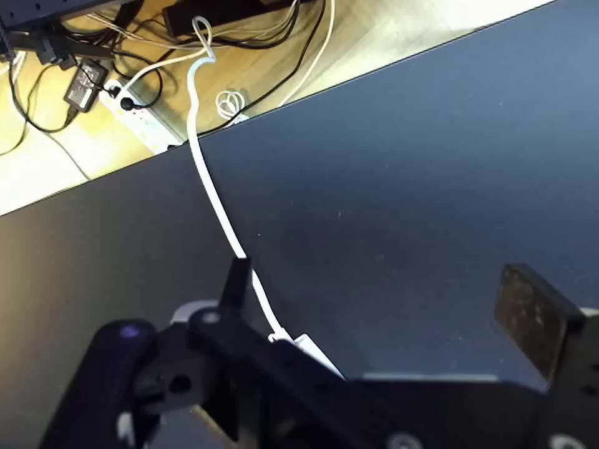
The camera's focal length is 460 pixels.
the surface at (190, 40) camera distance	1.46 meters.
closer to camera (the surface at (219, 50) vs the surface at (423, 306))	The surface at (423, 306).
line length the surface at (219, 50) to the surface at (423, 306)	1.17 meters.
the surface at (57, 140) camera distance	1.69 meters.
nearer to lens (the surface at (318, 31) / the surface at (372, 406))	The surface at (372, 406).
